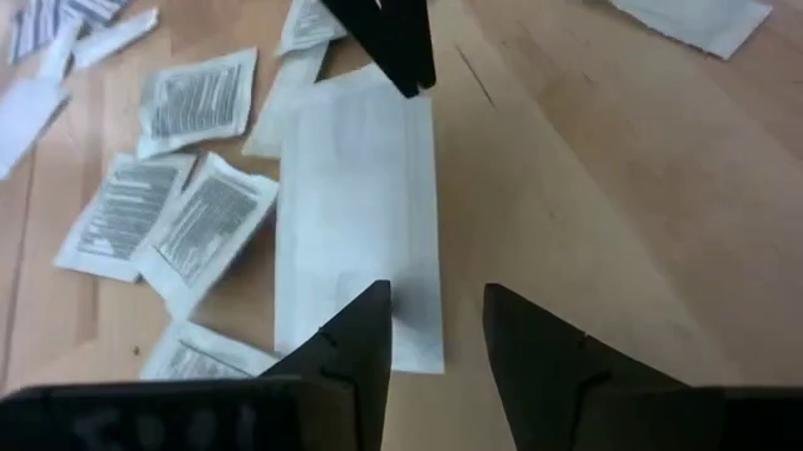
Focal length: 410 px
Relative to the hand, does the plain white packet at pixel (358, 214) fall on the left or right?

Left.

